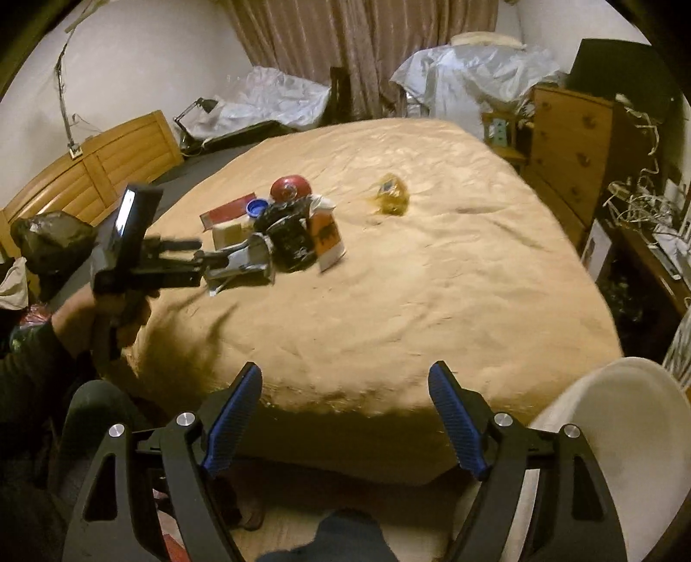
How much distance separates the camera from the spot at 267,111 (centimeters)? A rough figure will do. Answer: 168 centimeters
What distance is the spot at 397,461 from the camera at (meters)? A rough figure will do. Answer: 0.26 meters
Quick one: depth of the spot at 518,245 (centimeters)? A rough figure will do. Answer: 31 centimeters
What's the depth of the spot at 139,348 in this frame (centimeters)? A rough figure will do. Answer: 29 centimeters
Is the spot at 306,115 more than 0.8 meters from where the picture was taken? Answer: Yes
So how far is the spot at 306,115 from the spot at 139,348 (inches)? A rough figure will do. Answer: 81 inches
